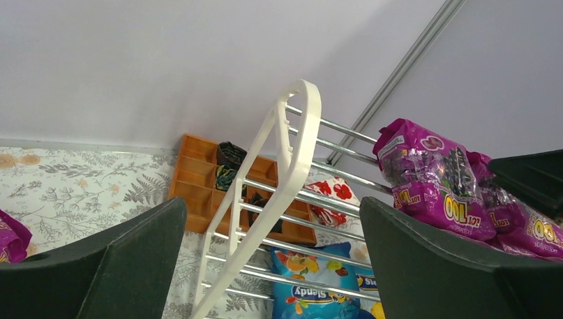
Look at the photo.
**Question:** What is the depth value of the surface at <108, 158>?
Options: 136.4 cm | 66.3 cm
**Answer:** 66.3 cm

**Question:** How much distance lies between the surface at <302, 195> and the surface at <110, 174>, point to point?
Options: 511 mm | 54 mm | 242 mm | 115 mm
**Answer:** 511 mm

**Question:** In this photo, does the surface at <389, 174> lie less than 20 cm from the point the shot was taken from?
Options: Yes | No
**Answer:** No

